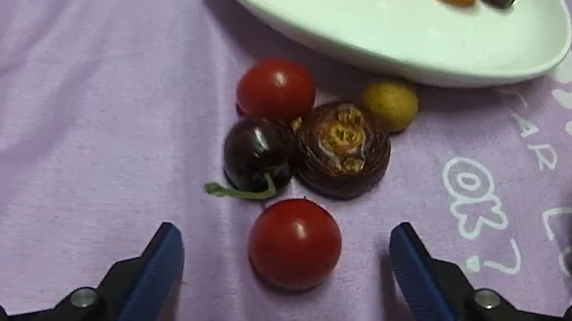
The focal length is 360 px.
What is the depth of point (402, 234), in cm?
10.5
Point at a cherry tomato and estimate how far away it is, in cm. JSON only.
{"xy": [295, 241], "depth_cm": 10.4}
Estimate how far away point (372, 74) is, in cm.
17.3
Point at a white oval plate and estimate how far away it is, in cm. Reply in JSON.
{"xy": [366, 17], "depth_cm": 19.4}
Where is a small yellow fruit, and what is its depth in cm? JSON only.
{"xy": [392, 102], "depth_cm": 14.5}
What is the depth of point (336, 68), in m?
0.176
